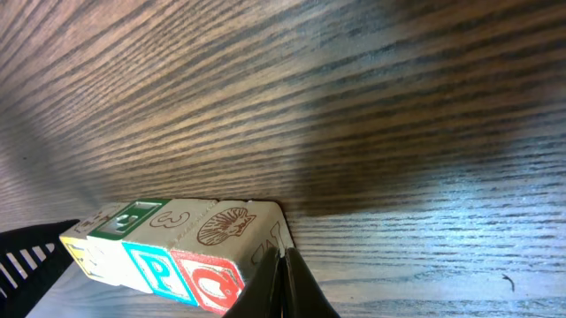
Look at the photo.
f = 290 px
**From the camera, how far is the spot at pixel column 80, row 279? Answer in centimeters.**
roughly 27.1cm

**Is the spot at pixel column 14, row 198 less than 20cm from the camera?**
no

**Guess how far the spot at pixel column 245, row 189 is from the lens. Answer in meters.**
roughly 0.113m

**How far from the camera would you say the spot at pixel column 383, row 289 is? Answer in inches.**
roughly 4.2in

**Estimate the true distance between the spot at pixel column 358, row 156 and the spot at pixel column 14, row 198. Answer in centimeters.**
roughly 29.2cm

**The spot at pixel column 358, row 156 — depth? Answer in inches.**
roughly 3.4in

